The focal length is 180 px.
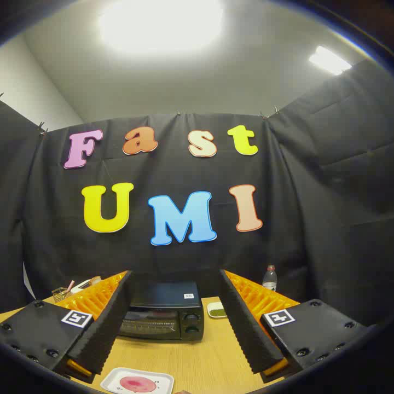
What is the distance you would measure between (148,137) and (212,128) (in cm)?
41.3

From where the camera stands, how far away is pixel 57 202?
76.5cm

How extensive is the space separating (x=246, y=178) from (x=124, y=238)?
76.2 centimetres

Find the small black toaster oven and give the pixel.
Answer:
(163,317)

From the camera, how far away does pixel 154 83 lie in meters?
1.739

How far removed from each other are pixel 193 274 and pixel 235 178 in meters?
0.638

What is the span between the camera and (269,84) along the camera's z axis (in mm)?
1794

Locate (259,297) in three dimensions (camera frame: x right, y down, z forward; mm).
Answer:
(43, 74, 91)

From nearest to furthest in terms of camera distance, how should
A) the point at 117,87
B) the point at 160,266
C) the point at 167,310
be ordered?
1. the point at 167,310
2. the point at 160,266
3. the point at 117,87

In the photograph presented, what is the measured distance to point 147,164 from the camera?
3.034 feet

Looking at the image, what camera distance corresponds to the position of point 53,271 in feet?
2.105

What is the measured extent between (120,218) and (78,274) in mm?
441

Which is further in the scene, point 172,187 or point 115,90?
point 115,90

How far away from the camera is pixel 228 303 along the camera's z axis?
10.8cm

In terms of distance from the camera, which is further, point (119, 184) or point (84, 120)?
point (84, 120)

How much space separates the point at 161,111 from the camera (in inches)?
84.91

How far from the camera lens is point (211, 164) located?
981 mm

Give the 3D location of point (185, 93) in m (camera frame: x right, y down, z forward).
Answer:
(-0.108, -1.558, 1.938)
